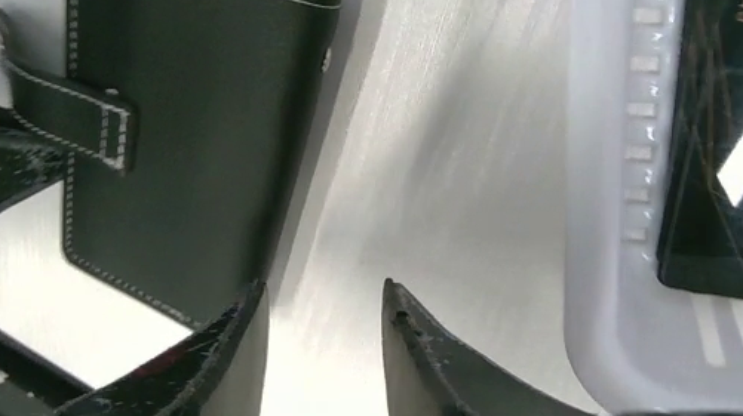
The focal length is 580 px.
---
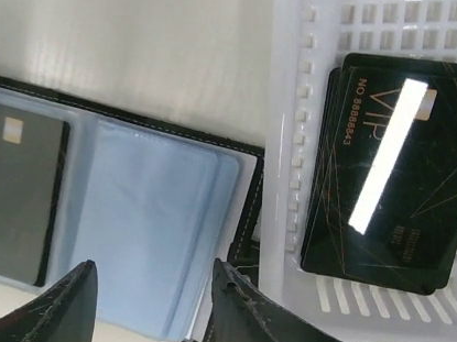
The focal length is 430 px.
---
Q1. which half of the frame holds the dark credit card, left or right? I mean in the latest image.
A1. left

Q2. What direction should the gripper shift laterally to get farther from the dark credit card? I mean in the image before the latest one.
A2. left

